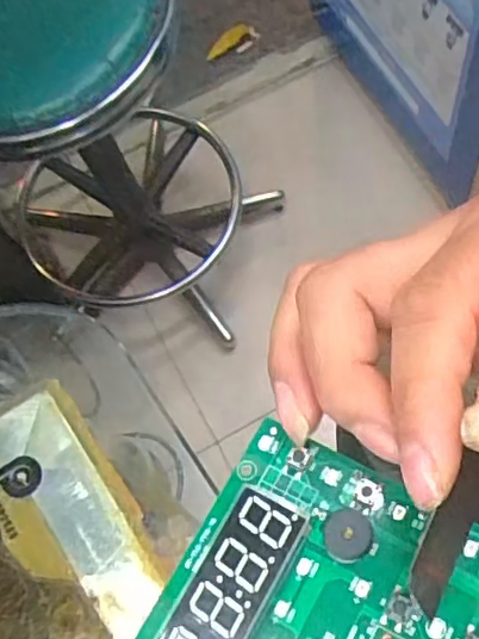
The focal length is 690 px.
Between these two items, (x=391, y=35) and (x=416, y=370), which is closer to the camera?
(x=416, y=370)

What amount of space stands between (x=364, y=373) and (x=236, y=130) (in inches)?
48.81

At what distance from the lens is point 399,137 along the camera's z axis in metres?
1.41

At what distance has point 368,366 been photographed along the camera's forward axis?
0.18 metres

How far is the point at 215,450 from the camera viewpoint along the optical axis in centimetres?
109.3

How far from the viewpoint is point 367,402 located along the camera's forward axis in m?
0.17

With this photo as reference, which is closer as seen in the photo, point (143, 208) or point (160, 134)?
point (143, 208)

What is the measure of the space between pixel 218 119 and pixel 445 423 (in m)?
1.30

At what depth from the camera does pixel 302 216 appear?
1.28m

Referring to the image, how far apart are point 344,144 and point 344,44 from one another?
21.9 cm

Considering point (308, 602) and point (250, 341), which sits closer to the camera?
point (308, 602)

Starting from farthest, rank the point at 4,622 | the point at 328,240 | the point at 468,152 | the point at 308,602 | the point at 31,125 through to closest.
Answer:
the point at 328,240 → the point at 468,152 → the point at 31,125 → the point at 4,622 → the point at 308,602

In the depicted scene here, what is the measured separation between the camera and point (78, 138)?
749mm

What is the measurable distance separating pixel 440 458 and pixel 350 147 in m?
1.27

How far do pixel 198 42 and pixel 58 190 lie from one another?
649mm

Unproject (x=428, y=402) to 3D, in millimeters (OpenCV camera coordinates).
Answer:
(44, 19, 157)

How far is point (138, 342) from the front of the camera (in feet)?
3.93

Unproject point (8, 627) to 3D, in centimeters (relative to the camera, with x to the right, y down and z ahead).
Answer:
(-7.7, 10.4, 23.0)

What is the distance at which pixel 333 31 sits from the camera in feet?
4.86

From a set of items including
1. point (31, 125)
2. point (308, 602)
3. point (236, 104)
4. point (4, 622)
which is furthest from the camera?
point (236, 104)

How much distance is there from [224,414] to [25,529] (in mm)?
882

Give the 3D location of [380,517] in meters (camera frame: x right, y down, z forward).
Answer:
(0.040, 0.056, 0.187)

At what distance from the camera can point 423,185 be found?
4.364 ft
